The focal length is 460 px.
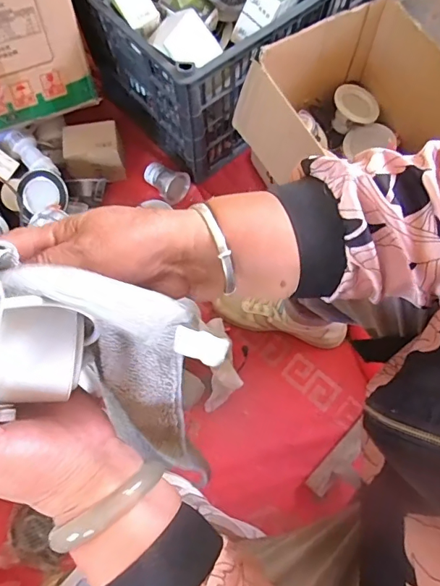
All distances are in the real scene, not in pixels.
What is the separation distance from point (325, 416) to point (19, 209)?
66.8cm

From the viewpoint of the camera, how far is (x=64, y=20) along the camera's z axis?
750mm

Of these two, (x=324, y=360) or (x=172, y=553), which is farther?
(x=324, y=360)

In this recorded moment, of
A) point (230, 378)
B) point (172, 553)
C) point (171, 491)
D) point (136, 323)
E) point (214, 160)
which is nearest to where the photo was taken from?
point (136, 323)

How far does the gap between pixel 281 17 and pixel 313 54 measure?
3.69 inches

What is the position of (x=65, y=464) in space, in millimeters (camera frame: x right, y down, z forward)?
(-85, 95, 252)

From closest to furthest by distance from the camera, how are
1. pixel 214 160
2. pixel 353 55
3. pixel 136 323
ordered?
pixel 136 323 < pixel 353 55 < pixel 214 160

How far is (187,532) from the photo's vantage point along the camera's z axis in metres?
0.272

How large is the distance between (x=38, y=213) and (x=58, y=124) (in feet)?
0.757

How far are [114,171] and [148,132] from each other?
16.2cm

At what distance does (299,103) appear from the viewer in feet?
2.892

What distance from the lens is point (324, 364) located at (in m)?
0.812

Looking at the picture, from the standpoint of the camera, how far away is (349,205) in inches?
11.17

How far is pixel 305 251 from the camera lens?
0.295 meters

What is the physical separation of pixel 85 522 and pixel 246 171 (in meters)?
0.827

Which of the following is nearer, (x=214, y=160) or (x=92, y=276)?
(x=92, y=276)

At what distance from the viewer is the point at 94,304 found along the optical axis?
22.8 centimetres

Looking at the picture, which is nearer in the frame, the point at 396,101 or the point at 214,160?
the point at 396,101

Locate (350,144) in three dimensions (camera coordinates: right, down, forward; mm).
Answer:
(262, -298, 914)

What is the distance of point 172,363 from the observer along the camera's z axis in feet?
0.906

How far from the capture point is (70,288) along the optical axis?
0.236 meters

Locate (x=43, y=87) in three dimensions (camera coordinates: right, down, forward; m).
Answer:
(-0.306, -0.354, 0.788)

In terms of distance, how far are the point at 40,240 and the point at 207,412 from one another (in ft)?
1.868
